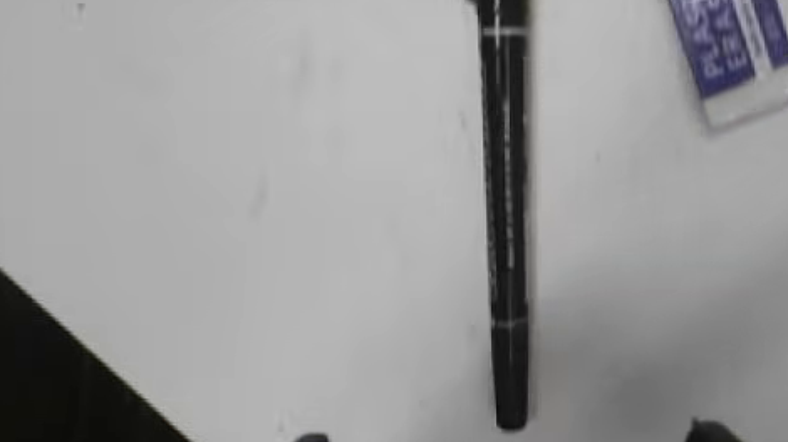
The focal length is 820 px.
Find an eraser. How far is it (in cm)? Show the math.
Position in the image: (728, 25)
Edge pixels: (679, 42), (779, 10)
Apparent size = sqrt((779 - 679)^2 + (42 - 10)^2) = 105 px
Real size: about 2.0 cm
Distance from the camera = focal length * real size / apparent size = 820 * 2.0 / 105 = 15.6 cm
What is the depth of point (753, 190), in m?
0.179
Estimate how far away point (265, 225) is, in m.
0.197
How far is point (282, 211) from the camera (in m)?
0.195
